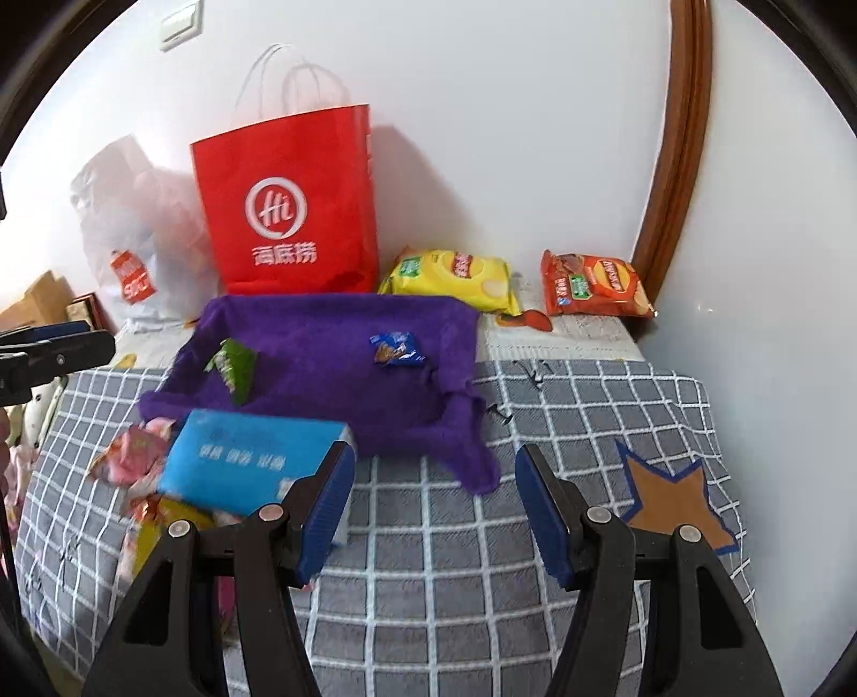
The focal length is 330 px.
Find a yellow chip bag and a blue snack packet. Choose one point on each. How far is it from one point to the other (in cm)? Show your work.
Yellow chip bag: pixel (450, 274), depth ≈ 44.4 cm
Blue snack packet: pixel (397, 349), depth ≈ 35.9 cm
Offset across the image ≈ 12.5 cm
Depth offset = 44.4 - 35.9 = 8.5 cm
Straight-line distance = sqrt(offset across the image^2 + depth offset^2) = sqrt(12.5^2 + 8.5^2) = 15.1 cm
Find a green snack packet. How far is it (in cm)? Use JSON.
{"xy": [233, 365], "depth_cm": 29.2}
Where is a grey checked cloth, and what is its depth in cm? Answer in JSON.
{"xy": [563, 408], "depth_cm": 32.4}
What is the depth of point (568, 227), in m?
0.480
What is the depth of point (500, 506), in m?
0.247
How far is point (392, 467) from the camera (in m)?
0.275
